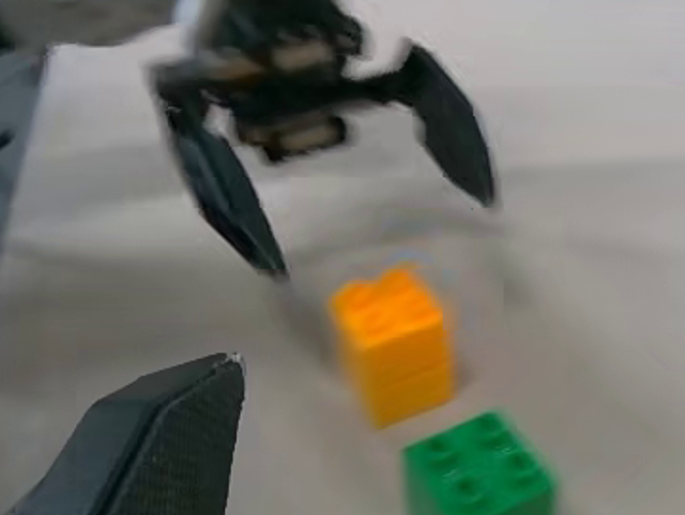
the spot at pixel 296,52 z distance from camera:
27.8 centimetres
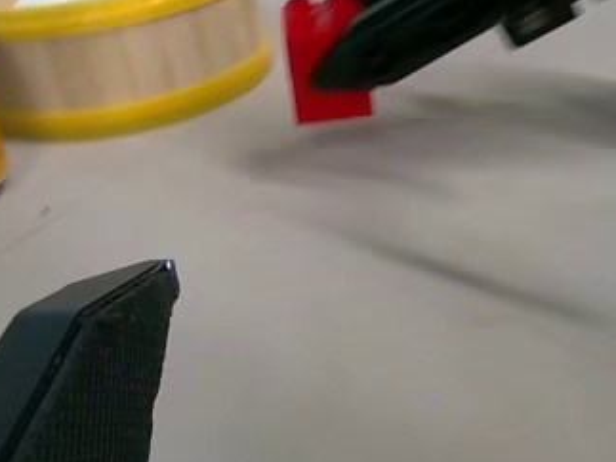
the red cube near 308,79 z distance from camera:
26.9 centimetres
